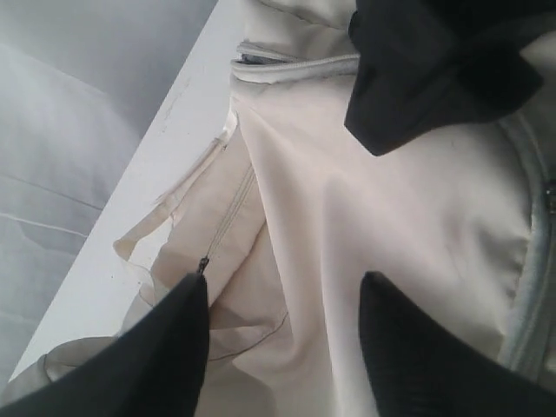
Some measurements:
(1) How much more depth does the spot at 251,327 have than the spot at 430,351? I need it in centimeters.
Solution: 21.7 cm.
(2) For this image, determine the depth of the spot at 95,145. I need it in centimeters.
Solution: 64.4 cm.
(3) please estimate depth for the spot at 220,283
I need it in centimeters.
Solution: 32.9 cm.
